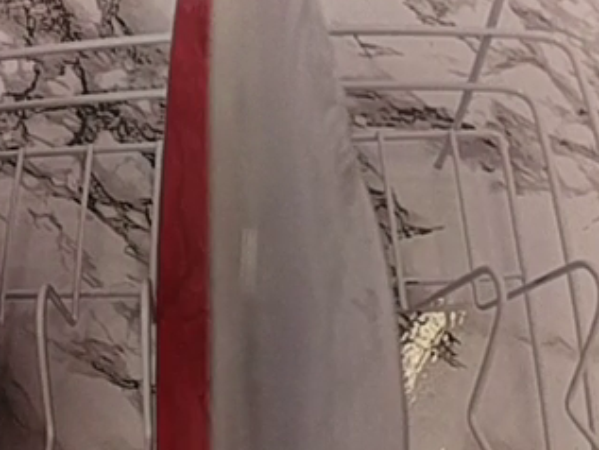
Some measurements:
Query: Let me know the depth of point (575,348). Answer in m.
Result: 0.250 metres
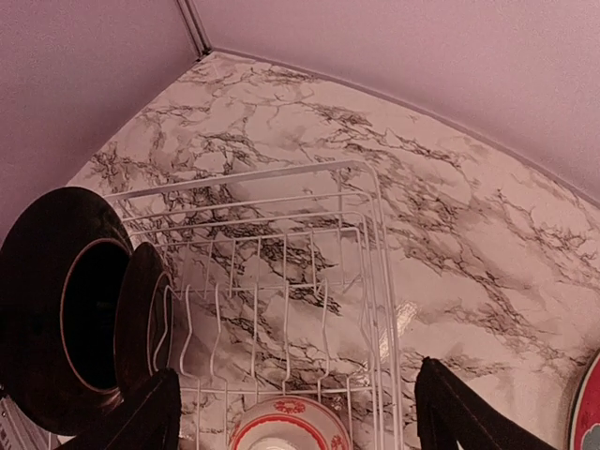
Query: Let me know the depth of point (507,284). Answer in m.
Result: 0.307 metres
